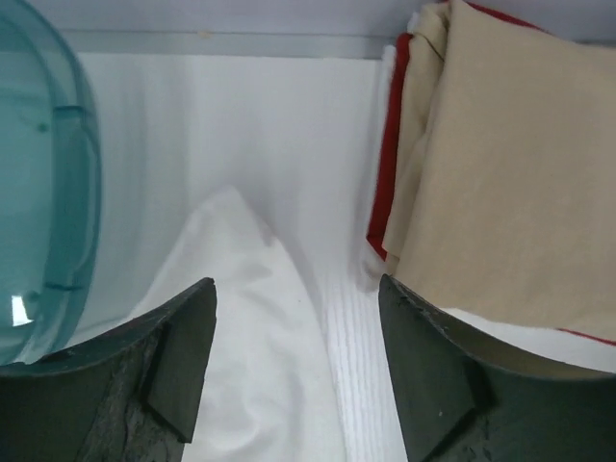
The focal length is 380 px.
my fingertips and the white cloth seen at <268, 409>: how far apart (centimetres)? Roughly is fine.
19

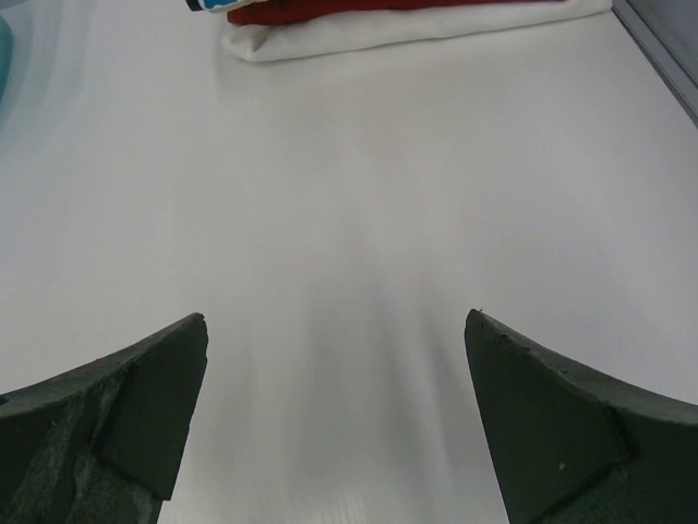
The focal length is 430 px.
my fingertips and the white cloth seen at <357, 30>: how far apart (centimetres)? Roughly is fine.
23

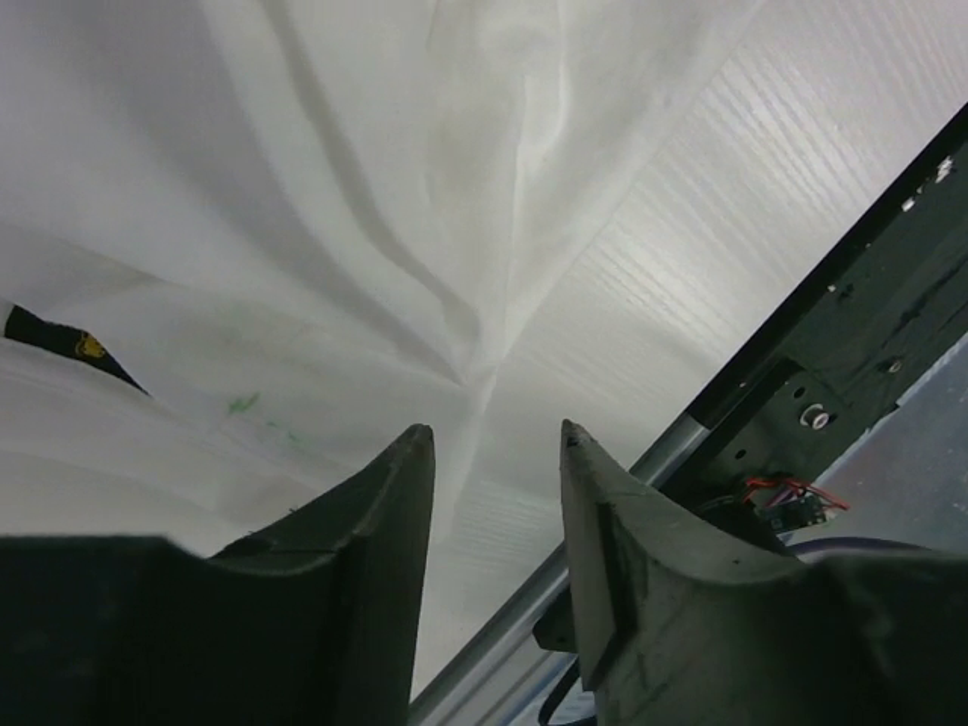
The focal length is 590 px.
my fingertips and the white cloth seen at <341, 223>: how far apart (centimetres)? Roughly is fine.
7

